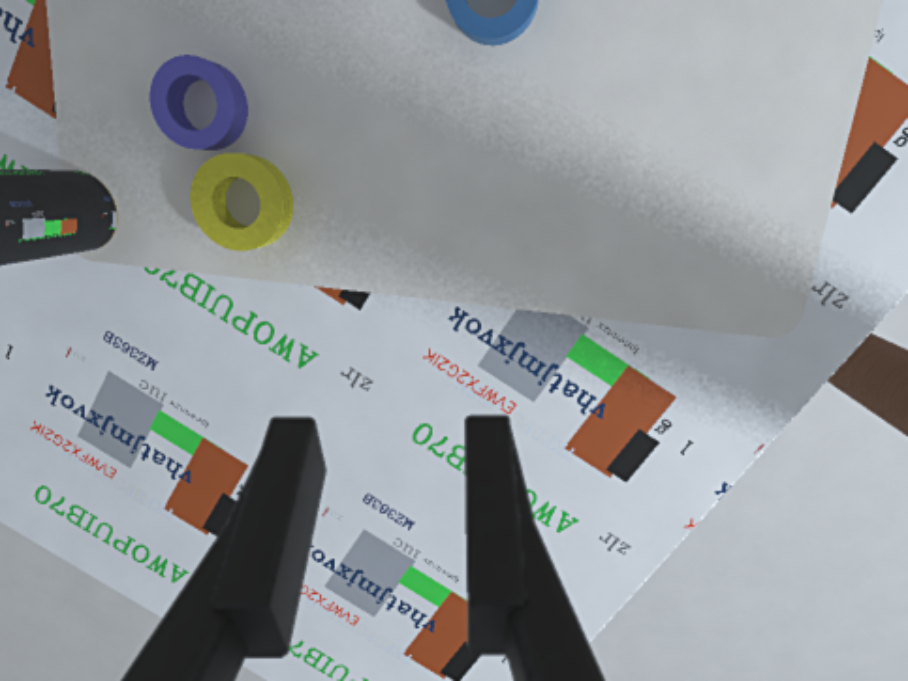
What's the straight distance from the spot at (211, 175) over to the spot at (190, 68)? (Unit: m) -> About 0.06 m.
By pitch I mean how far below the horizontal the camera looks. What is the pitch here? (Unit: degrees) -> About 73 deg.
